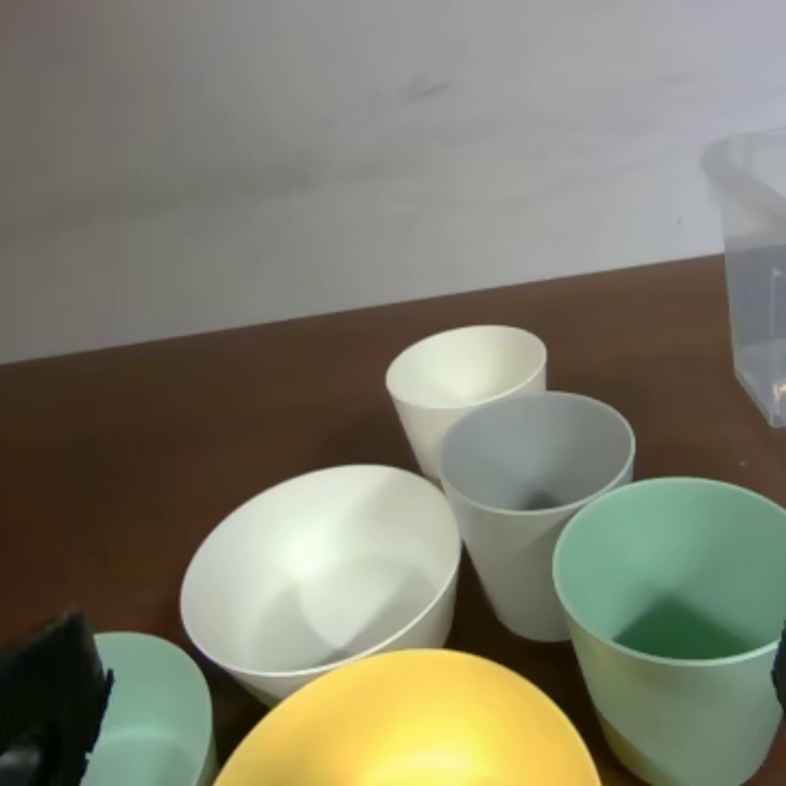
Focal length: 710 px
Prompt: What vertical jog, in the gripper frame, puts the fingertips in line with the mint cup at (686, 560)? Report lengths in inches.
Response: Down 3.7 in.

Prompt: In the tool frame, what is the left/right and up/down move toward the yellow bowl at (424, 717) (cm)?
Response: Left 0.8 cm, down 13.5 cm.

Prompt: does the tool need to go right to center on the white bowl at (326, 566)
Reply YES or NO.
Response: NO.

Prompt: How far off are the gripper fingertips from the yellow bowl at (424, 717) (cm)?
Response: 16.8 cm.

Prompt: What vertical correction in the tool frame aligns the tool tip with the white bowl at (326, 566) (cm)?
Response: Down 16.2 cm.

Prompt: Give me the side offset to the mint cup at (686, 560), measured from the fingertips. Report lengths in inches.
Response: Right 3.4 in.

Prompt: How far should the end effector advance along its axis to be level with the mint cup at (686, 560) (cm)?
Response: 13.1 cm.

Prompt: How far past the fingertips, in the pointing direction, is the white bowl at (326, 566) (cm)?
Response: 21.1 cm.

